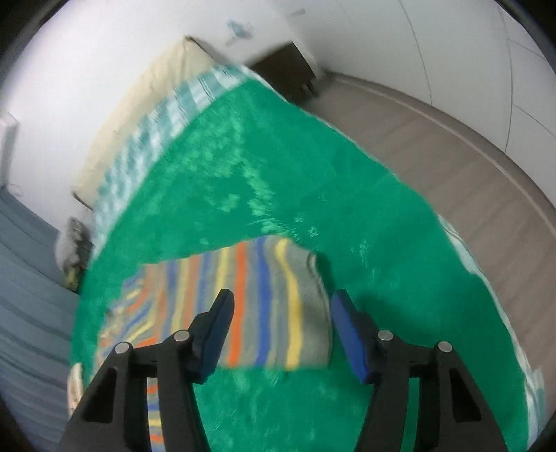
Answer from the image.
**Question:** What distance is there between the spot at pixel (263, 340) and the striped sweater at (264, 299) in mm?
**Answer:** 33

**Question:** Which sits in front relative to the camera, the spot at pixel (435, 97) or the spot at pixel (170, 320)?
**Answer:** spot at pixel (170, 320)

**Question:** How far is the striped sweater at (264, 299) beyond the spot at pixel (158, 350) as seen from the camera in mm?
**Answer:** 101

